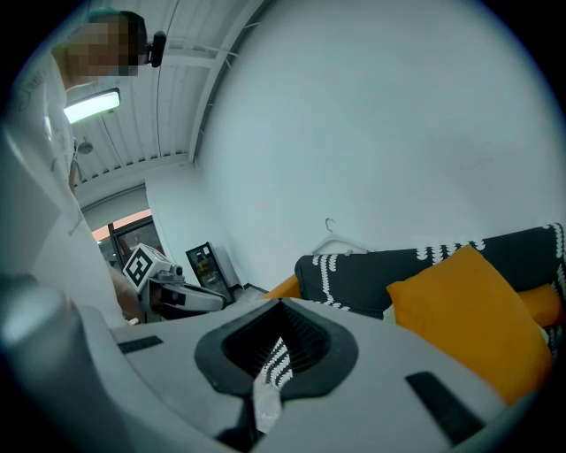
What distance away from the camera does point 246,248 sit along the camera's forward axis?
1503mm

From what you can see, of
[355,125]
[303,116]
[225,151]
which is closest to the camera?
[355,125]

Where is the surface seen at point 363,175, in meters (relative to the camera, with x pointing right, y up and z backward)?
(0.365, 0.233, -0.534)

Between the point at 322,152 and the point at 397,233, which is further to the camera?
the point at 322,152

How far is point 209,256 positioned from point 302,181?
1.511 metres

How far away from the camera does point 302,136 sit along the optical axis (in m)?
0.675

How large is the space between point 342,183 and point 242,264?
1.554m

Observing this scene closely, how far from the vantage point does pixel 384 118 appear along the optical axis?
37.7 cm

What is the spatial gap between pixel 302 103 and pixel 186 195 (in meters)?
1.935

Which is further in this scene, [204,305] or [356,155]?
[356,155]

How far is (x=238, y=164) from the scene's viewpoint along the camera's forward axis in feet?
3.823

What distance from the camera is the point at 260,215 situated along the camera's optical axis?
1136 millimetres

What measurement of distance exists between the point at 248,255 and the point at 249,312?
149.6 cm

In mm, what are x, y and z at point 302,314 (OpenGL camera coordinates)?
(13, -61, -82)

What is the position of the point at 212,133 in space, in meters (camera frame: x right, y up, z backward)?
(-0.894, 1.194, -1.385)

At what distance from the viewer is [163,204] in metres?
1.494

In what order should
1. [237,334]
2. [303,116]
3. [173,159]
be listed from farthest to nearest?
[173,159] > [303,116] > [237,334]

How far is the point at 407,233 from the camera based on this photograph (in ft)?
1.511

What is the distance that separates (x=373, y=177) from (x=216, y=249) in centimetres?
204.7

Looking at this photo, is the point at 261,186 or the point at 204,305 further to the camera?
the point at 261,186

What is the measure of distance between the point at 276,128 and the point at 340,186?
58.0 cm

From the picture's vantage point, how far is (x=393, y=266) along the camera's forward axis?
0.488m

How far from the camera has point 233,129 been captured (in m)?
1.079
